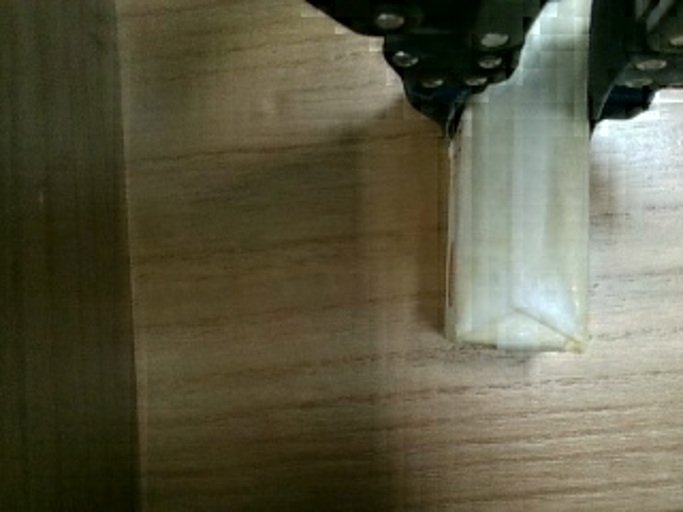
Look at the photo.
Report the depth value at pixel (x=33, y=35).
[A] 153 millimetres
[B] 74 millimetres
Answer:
[A]
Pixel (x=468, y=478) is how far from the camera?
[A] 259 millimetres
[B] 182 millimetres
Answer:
[B]
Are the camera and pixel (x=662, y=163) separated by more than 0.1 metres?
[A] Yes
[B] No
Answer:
[A]
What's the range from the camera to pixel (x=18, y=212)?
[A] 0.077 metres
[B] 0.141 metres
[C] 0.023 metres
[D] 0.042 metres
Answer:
[B]
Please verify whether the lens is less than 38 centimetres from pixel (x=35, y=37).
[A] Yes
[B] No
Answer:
[A]
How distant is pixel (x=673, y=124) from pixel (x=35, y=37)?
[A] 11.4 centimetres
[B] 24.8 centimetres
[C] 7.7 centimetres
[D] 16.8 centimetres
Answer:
[D]
